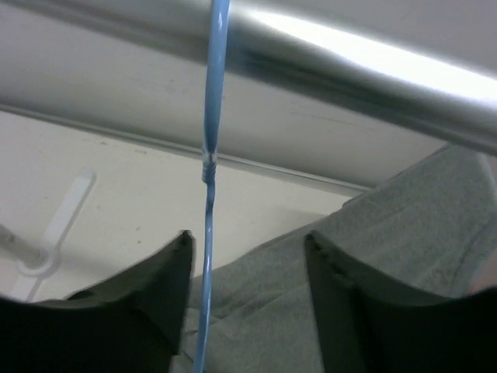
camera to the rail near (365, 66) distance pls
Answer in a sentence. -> The distance between the camera and the rail near (365, 66) comes out to 79 mm.
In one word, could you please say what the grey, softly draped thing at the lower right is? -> Cloth
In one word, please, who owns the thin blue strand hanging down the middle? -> Unknown
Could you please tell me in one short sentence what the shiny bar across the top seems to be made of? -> It seems to be made of metal.
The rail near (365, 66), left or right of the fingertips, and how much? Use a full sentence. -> The arm's lateral step to align the jaws with the rail near (365, 66) is 31 mm right.
